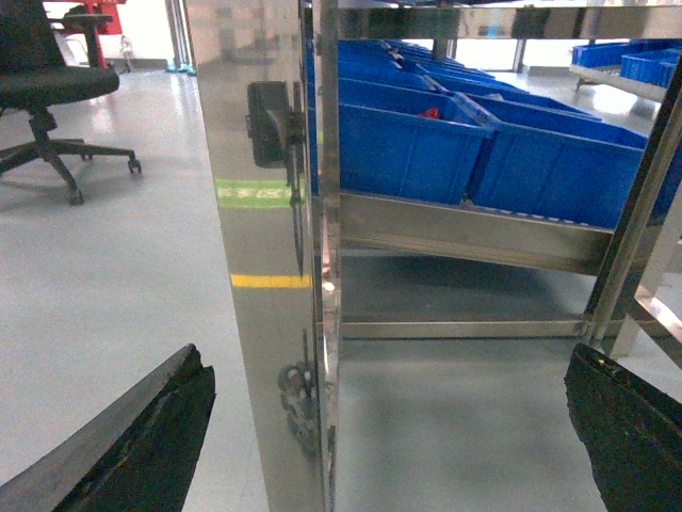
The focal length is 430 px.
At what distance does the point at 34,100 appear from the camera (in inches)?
57.29

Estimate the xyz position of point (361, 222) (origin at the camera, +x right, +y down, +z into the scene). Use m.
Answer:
(0.025, -0.084, 0.848)

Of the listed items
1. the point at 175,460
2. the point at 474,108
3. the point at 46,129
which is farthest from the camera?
the point at 46,129

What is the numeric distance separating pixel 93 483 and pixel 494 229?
0.871 m

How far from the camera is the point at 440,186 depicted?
860mm

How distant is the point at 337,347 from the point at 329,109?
36.5 centimetres

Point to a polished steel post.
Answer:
(272,268)

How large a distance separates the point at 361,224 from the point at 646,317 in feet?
1.773

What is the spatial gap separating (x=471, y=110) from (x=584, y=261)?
0.404 meters

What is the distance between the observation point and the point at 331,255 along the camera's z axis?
29.39 inches

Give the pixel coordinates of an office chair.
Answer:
(53, 75)

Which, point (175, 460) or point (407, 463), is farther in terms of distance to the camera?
point (407, 463)

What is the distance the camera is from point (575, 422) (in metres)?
0.098

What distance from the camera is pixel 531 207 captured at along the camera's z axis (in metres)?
0.895

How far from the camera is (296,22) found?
14.3 centimetres

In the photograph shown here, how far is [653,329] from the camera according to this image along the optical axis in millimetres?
737

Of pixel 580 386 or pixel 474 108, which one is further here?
pixel 474 108

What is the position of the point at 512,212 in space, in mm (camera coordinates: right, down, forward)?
(339, -109, 891)

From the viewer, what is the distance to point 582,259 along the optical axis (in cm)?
90.8
